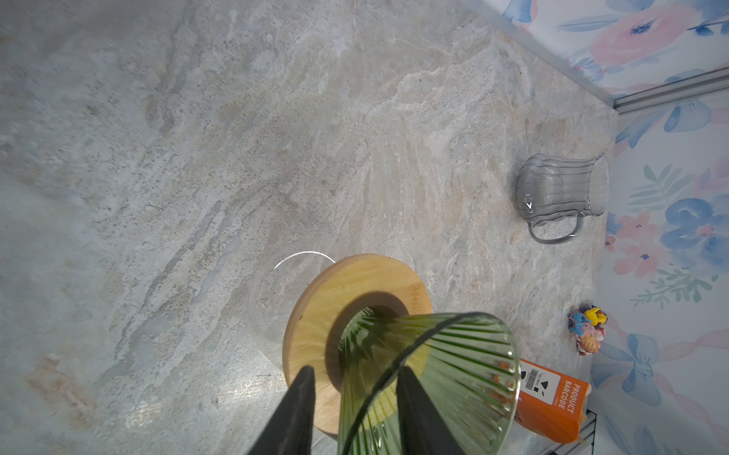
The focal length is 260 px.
With the spot at 130,49 as zero, what's the depth of the spot at 392,33? Round it. Answer in a sentence.
Answer: Relative to the camera, the spot at 392,33 is deeper than the spot at 130,49 by 4 in.
If I drew a straight line from the spot at 78,418 to the grey jug at 560,189, how long would it be? Round it. Answer in a sentence.
Answer: As the crow flies, the spot at 78,418 to the grey jug at 560,189 is 22 in.
Check if the grey jug at 560,189 is closer to camera than the spot at 553,327. Return a boolean.
Answer: True
